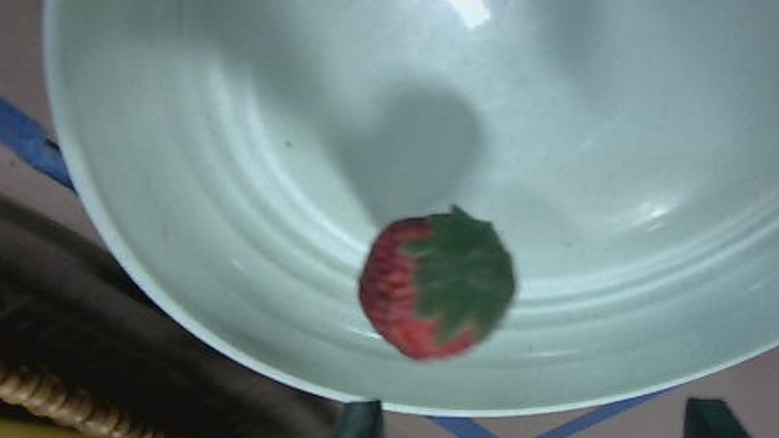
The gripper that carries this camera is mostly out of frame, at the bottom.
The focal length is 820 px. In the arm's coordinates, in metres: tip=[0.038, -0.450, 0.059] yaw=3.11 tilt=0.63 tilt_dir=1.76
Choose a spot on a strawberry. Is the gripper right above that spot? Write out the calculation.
Strawberry: at (439, 276)
Spot straight below the gripper: (509, 308)
Gap right in the picture ≈ -0.016 m
Gap up in the picture ≈ 0.018 m
Picture right, in the arm's axes = (cos(yaw), sin(yaw)) = (cos(3.11), sin(3.11)) = (-1.000, 0.032)
Picture up, in the arm's axes = (-sin(yaw), cos(yaw)) = (-0.032, -1.000)
Move = gap right × picture right + gap up × picture up = -0.016 × (-1.000, 0.032) + 0.018 × (-0.032, -1.000) = (0.015, -0.019) m
Target = tip + move = (0.038, -0.450) + (0.015, -0.019) = (0.053, -0.469) m
Distance to move = √(0.015² + (-0.019)²) = 0.024 m
Lined up (within 0.02 m)? 0.024 ≥ 0.02, so no
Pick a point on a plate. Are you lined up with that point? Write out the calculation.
Plate: at (703, 49)
Spot straight below the gripper: (509, 308)
Gap right in the picture ≈ 0.045 m
Gap up in the picture ≈ 0.043 m
Picture right, in the arm's axes = (cos(yaw), sin(yaw)) = (cos(3.11), sin(3.11)) = (-1.000, 0.032)
Picture up, in the arm's axes = (-sin(yaw), cos(yaw)) = (-0.032, -1.000)
Move = gap right × picture right + gap up × picture up = 0.045 × (-1.000, 0.032) + 0.043 × (-0.032, -1.000) = (-0.046, -0.042) m
Target = tip + move = (0.038, -0.450) + (-0.046, -0.042) = (-0.008, -0.492) m
Distance to move = √((-0.046)² + (-0.042)²) = 0.062 m
Lined up (within 0.02 m)? 0.062 ≥ 0.02, so no
